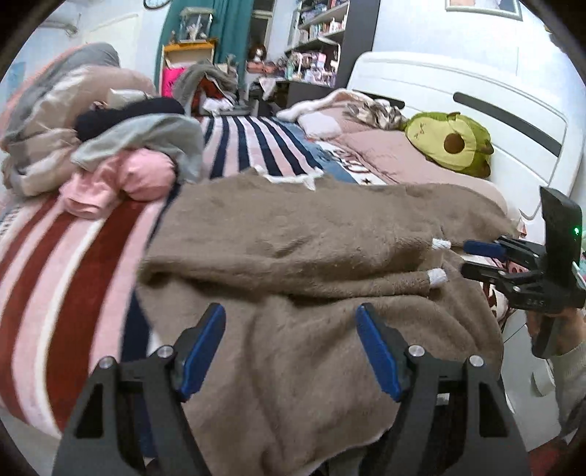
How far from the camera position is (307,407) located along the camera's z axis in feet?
0.435

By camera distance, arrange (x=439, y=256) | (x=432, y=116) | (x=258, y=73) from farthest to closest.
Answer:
(x=258, y=73), (x=432, y=116), (x=439, y=256)

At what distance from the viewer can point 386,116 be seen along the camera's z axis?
0.742 metres

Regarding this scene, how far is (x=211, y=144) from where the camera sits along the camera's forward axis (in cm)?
66.2

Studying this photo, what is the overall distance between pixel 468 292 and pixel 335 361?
0.759ft

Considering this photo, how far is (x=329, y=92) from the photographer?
4.179ft

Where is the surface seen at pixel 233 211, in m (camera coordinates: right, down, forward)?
(-0.079, -0.048, 0.293)

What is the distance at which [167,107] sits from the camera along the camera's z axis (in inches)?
15.79

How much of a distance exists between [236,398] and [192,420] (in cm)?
3.4

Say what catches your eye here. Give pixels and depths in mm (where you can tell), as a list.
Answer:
- fuzzy brown sweater (312, 249): 206 mm
- white headboard (475, 99)
- green avocado plush (454, 142): 549 mm
- pink garment (120, 179): 317 mm

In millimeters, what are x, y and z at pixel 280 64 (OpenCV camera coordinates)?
(-133, -2234, 2067)

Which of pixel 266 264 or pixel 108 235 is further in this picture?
pixel 108 235

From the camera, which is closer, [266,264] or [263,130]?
[266,264]

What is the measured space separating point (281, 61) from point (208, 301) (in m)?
2.978

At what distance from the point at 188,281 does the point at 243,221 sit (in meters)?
0.108

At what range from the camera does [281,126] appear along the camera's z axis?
1.009 metres

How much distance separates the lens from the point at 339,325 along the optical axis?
17.6 cm

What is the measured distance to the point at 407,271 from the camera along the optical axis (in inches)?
8.83
